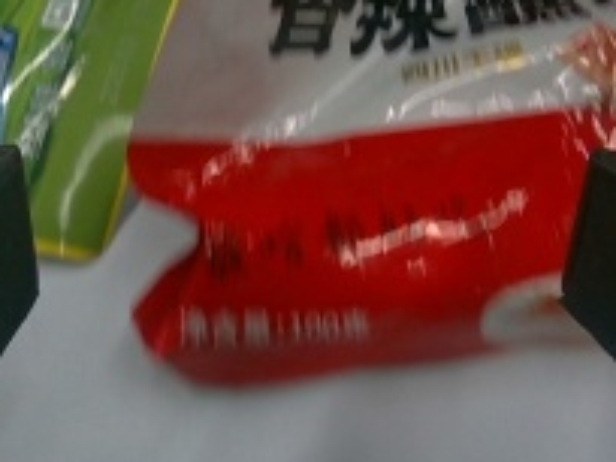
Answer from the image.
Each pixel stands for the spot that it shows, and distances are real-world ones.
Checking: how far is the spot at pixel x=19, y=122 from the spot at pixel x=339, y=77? 0.077 meters
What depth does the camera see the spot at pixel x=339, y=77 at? 0.149 meters
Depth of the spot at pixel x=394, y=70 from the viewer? 0.149 meters
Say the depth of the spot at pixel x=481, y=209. 0.142 meters
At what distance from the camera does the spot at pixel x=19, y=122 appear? 0.153 meters
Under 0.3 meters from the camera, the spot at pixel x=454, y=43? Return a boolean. true
